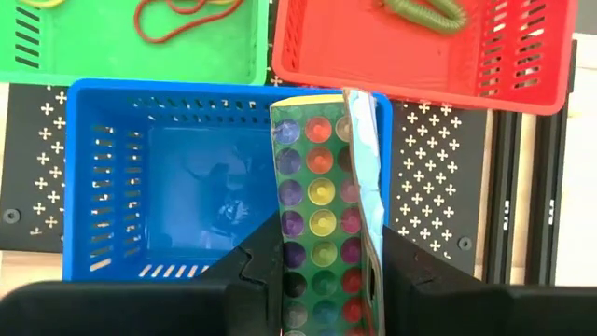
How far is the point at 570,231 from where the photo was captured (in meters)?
0.34

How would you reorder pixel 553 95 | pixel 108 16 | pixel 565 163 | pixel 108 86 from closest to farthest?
pixel 108 86
pixel 553 95
pixel 108 16
pixel 565 163

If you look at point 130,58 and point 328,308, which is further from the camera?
point 130,58

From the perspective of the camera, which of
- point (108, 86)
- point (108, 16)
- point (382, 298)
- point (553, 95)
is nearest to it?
point (382, 298)

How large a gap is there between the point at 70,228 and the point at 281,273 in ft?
0.38

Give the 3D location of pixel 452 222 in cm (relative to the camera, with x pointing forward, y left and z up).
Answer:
(21.1, -11.0, -3.7)

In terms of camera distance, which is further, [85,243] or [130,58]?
[130,58]

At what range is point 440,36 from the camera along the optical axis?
0.21 m

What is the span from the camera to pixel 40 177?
19.0cm

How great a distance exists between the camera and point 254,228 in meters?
0.20

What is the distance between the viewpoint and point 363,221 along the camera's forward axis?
0.261 feet

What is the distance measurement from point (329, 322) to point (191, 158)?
14.4 centimetres

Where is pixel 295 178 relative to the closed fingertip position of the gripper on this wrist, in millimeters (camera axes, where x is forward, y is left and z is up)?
(-25, 11, 16)

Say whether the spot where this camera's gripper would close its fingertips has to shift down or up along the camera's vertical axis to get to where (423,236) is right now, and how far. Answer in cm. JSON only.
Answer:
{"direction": "down", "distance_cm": 2.8}

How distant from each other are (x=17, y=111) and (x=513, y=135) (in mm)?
447

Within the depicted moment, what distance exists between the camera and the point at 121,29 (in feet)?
0.64

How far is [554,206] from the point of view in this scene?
13.33 inches

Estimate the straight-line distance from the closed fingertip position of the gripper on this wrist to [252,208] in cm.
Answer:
9.8

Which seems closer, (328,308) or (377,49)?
(328,308)

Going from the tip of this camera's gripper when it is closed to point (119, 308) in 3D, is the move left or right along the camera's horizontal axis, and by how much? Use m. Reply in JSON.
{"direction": "left", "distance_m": 0.030}

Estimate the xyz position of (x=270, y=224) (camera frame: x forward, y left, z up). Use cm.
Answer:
(9.0, 0.7, -1.6)

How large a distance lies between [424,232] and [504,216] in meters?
0.20

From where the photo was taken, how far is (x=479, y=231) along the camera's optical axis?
1.154 ft

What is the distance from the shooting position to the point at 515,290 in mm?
36

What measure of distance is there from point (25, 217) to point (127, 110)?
106mm

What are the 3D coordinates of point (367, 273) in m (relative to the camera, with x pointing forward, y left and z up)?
(0.085, -0.020, -0.029)

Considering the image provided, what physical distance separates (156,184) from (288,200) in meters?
0.14
